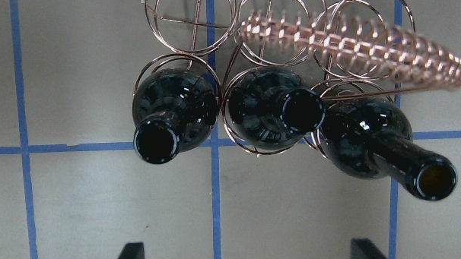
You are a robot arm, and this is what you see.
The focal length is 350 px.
Q: What lateral offset do the fingertips have to make up to be aligned with the bottle seen at x=174, y=129, in cm? Format: JSON Count right as positive.
A: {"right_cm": -3.7}
Q: how far up or down should you move the gripper, in its own frame, to line up on the bottle seen at x=174, y=129, in cm? Format: JSON Use signs: + is down.
A: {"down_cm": -5.1}
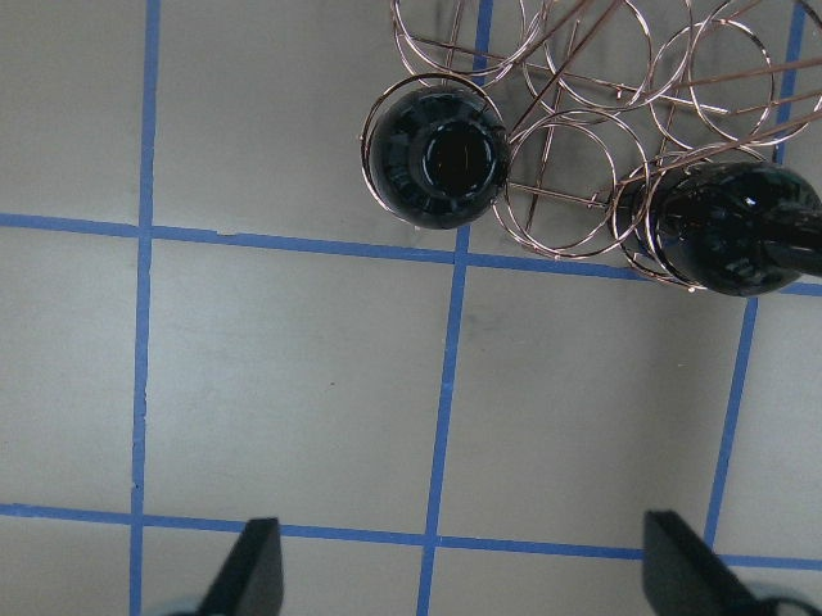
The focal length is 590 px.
Q: What lateral offset do the fingertips have to make up to be aligned with the bottle seen at x=438, y=161, in cm? Format: JSON Count right as positive.
A: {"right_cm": -0.4}
Q: how far up or down should you move the gripper, in its own frame, to line up on the bottle seen at x=438, y=161, in cm? Format: JSON Use signs: + is down.
A: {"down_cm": -10.4}
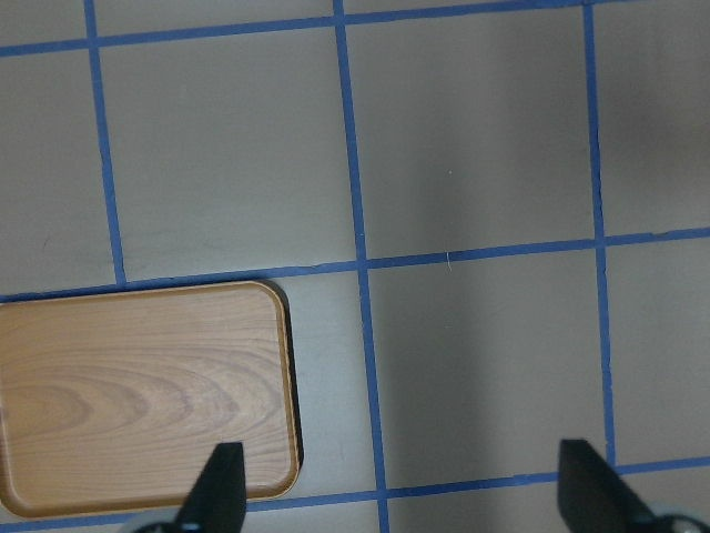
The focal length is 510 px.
Q: What lateral offset do the fingertips have to make up to be aligned with the tray seen at x=124, y=385, in cm? Format: JSON Positive means right.
A: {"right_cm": -24.9}
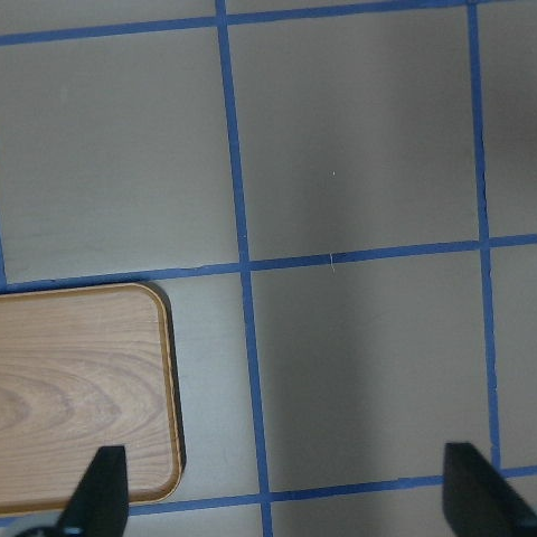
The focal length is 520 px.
Q: What lateral offset do the fingertips have to make up to be aligned with the tray seen at x=6, y=388, in cm? Format: JSON Count right as positive.
A: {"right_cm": -24.9}
